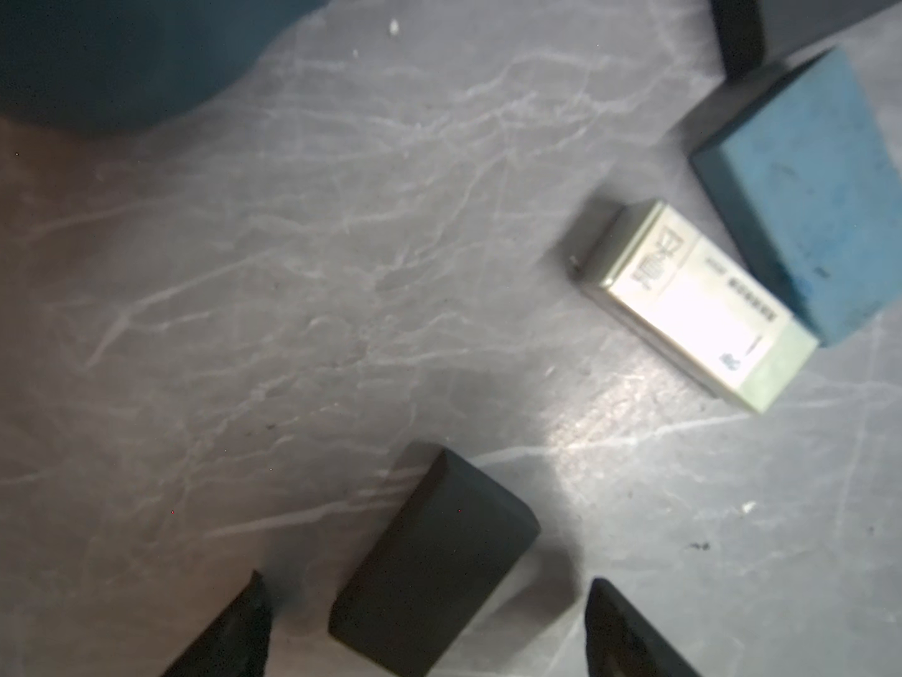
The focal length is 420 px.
<question>From the camera's view, compared with the black eraser located at (454,540), is the blue eraser located at (799,175) right or left?</question>
<answer>Right.</answer>
<question>Take the black eraser located at (454,540) as the reference point: in the frame, is the blue eraser located at (799,175) up or down from it?</question>
<answer>Up.</answer>
